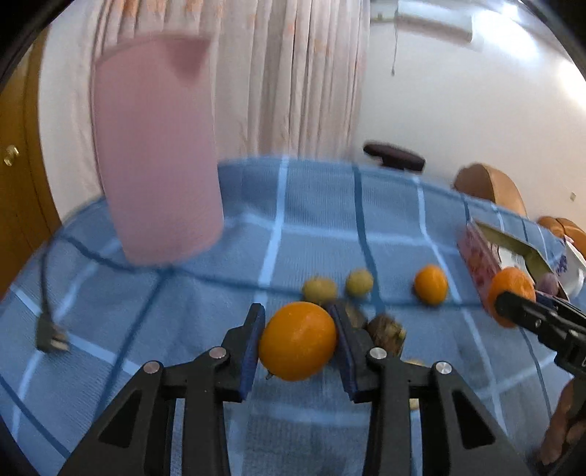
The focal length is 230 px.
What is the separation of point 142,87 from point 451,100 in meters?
2.667

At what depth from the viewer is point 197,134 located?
0.171 meters

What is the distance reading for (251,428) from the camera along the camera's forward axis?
0.325ft

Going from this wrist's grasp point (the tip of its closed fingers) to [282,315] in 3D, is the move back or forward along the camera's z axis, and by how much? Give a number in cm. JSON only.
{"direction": "back", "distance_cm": 3.2}

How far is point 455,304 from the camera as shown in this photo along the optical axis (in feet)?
0.629

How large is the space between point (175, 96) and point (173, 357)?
200 millimetres

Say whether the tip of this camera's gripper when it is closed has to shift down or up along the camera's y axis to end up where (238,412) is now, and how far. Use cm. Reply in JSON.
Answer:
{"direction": "down", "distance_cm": 6.0}

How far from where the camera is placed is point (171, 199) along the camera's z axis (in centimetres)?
17.9

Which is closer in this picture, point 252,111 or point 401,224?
point 401,224

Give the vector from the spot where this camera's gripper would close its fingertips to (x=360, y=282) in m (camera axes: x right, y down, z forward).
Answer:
(0.056, -0.009, 0.057)

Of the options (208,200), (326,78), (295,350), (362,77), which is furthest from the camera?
(362,77)

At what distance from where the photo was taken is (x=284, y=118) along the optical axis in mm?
1114

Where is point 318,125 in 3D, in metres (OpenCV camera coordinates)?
(0.187, -0.995, 1.558)

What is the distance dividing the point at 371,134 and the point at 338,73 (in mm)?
900

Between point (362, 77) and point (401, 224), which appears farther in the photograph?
point (362, 77)

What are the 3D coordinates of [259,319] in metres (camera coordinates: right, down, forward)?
(-0.017, 0.032, 0.105)

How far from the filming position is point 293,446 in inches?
3.68

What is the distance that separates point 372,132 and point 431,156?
731 millimetres

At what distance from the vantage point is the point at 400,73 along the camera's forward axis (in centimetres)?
162.4

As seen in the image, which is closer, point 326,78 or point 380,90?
point 326,78

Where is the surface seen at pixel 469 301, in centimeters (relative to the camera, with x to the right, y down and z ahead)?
(19.9, 5.6, 19.7)

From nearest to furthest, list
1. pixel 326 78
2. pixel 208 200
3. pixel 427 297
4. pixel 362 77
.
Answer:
pixel 427 297 → pixel 208 200 → pixel 326 78 → pixel 362 77

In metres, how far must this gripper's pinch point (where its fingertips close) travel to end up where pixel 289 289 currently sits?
0.066

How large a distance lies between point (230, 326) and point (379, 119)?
2636mm

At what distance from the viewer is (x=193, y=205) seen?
200mm

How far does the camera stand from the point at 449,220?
0.295 metres

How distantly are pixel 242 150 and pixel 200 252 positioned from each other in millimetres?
1010
